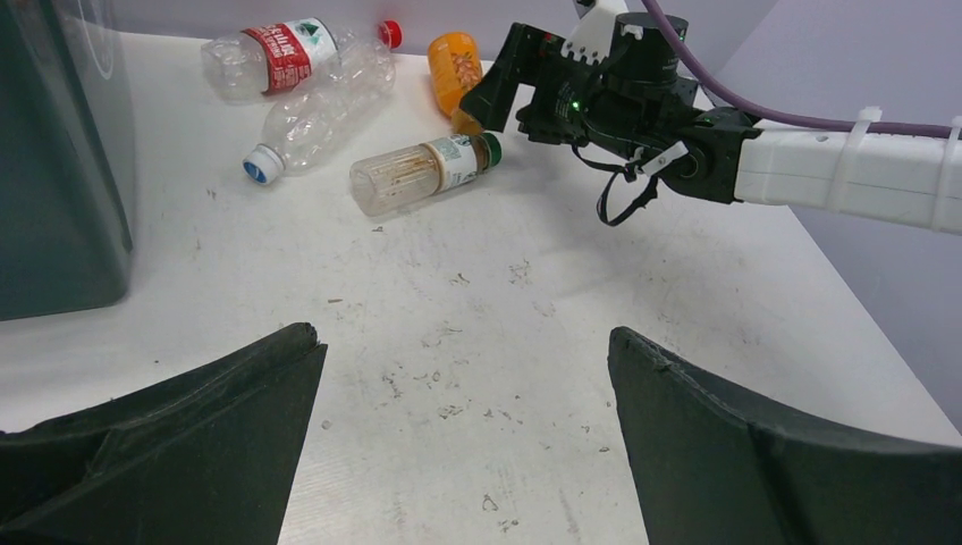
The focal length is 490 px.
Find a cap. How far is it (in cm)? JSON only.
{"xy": [262, 161], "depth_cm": 44.8}
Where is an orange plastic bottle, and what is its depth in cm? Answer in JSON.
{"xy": [452, 50], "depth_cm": 57.4}
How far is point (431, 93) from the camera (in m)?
0.627
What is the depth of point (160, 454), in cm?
7.6
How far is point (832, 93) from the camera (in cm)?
74.2
